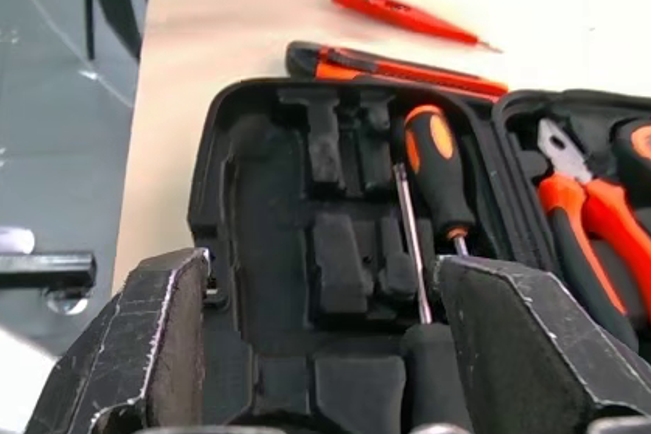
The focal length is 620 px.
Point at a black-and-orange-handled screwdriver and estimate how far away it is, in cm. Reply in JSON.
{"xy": [434, 156], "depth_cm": 30.0}
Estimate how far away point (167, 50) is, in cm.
38.8
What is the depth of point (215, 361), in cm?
22.6
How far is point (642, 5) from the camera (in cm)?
47.9
